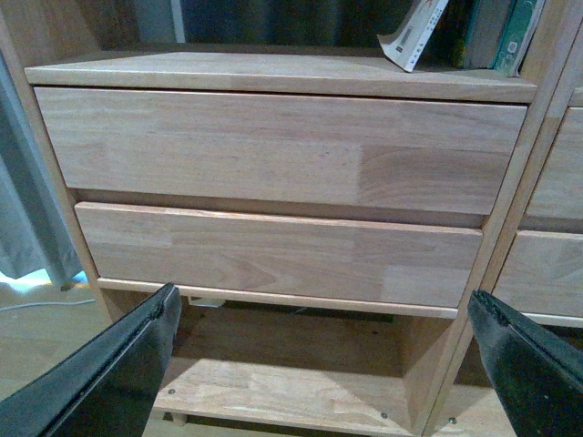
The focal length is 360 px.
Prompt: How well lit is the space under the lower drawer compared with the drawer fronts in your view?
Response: The space under the lower drawer is more shadowed than the evenly lit drawer fronts.

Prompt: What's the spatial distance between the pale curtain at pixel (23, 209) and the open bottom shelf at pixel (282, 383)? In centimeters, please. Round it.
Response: Around 80 centimeters

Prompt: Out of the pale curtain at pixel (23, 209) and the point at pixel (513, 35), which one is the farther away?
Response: The pale curtain

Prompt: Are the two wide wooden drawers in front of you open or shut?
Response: Shut

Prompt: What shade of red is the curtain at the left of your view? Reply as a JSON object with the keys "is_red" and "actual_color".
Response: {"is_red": false, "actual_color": "pale grey-blue"}

